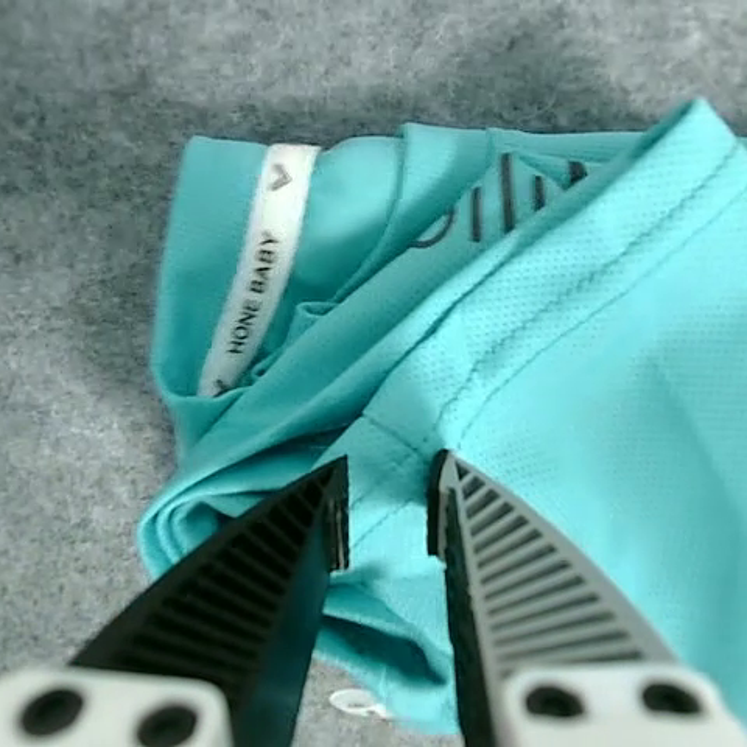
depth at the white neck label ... 135 millimeters
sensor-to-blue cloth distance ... 126 millimeters
